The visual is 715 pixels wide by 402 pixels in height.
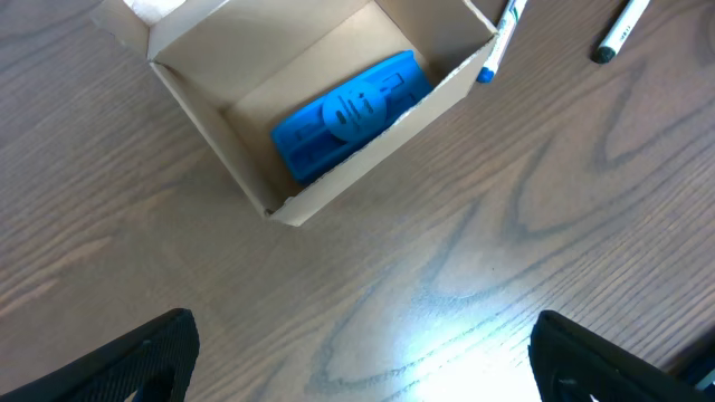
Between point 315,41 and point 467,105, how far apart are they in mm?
154

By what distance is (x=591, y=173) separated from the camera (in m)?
0.313

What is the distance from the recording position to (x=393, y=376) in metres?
0.300

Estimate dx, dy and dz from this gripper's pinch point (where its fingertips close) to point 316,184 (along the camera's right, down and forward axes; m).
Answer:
(-0.026, -0.044, 0.133)

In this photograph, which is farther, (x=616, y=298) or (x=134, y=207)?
(x=134, y=207)

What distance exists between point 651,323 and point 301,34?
0.384 metres

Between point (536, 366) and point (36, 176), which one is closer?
point (536, 366)

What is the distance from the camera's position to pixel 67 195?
1.109ft

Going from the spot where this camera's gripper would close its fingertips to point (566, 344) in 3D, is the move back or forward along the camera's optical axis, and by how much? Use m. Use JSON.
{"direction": "back", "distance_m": 0.017}

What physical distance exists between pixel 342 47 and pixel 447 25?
112mm

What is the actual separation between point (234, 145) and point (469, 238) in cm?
21.0

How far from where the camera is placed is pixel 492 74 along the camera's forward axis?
1.035 feet

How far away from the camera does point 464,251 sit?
311mm

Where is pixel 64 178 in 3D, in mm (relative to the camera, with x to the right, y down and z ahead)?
(-281, -23, 341)

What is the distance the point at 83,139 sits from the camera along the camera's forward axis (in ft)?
1.132

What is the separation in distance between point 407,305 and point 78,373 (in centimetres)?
26.8

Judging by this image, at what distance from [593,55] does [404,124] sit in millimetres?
212

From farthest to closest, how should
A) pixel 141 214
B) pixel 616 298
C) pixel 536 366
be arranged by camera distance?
pixel 141 214 → pixel 616 298 → pixel 536 366

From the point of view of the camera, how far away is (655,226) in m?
0.304

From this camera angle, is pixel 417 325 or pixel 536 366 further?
pixel 417 325

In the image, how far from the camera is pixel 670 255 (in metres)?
0.301

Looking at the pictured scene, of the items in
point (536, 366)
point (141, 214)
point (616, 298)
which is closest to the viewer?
point (536, 366)

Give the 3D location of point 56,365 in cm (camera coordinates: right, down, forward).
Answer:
(-26.9, 14.5, 31.8)

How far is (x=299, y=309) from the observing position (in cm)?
31.2

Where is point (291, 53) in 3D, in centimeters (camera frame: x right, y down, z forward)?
(-6.4, -13.7, 33.3)

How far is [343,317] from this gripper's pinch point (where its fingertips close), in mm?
224

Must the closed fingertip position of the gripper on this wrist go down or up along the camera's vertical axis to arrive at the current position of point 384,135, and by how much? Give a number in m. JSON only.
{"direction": "up", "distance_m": 0.077}
